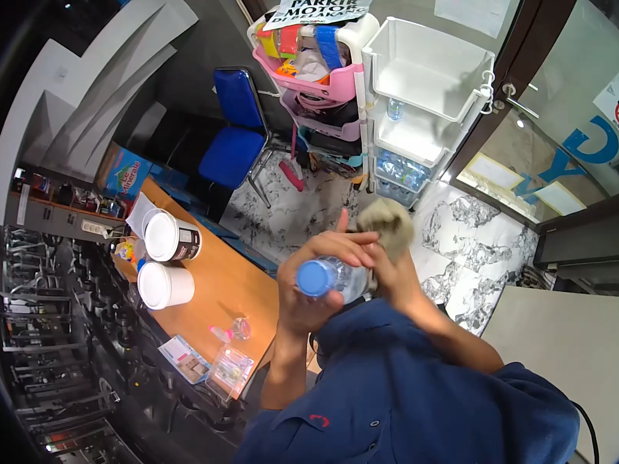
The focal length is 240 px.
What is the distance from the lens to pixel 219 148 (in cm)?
151.4

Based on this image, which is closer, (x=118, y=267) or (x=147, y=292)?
(x=147, y=292)

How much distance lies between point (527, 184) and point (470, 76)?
159.0 centimetres

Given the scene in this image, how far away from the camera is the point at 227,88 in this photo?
4.272ft

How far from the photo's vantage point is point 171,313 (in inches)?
41.41

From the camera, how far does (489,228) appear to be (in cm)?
145.8

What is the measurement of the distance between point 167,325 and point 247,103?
4.547 feet

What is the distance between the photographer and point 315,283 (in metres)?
0.200

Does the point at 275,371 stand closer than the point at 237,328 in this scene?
Yes

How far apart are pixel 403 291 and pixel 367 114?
70.0 cm

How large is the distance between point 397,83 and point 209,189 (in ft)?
6.093

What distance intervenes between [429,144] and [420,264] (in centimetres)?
89.8

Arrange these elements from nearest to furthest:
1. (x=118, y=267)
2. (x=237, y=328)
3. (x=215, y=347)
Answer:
(x=237, y=328) → (x=215, y=347) → (x=118, y=267)

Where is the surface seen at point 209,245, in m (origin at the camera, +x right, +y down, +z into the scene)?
(-0.462, 0.061, 1.031)

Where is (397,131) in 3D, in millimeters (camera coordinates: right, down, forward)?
(391, -458, 958)

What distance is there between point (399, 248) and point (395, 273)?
0.033 meters

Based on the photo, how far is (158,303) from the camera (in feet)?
2.700

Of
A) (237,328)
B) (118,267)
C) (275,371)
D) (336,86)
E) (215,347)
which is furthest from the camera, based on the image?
(118,267)

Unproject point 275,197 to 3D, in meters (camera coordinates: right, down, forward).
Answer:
(-0.276, -0.275, 1.905)

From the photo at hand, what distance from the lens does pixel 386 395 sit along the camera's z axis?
0.843ft

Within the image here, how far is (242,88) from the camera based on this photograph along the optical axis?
4.094 ft

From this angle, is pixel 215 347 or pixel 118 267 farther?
pixel 118 267

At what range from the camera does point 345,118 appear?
36.97 inches
